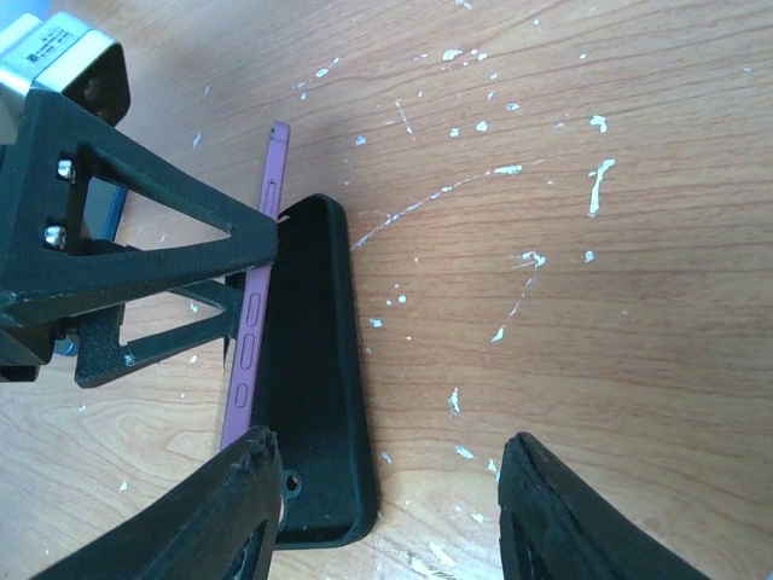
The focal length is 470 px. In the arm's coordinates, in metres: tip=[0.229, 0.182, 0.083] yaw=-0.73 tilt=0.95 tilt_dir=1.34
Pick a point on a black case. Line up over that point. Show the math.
Black case: at (317, 364)
Where the gripper would land: (522, 444)
Offset right in the picture ≈ -0.083 m
Offset up in the picture ≈ 0.033 m
Picture right, in the arm's axes = (cos(yaw), sin(yaw)) = (cos(-0.73), sin(-0.73)) = (0.745, -0.667)
Picture up, in the arm's axes = (-sin(yaw), cos(yaw)) = (0.667, 0.745)
Move = offset right * picture right + offset up * picture up = -0.083 * (0.745, -0.667) + 0.033 * (0.667, 0.745) = (-0.040, 0.080) m
Goal = tip + move = (0.229, 0.182) + (-0.040, 0.080) = (0.189, 0.262) m
Distance to move = sqrt((-0.040)^2 + 0.080^2) = 0.089 m
Lined up already (within 0.02 m)? 0.089 >= 0.02, so no
